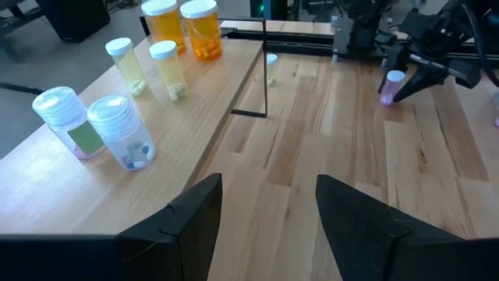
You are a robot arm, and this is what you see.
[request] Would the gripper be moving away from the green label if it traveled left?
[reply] No.
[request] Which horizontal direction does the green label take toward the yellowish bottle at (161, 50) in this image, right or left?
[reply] right
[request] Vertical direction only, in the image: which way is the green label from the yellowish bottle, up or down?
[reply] down
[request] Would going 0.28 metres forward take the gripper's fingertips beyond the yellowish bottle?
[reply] Yes.
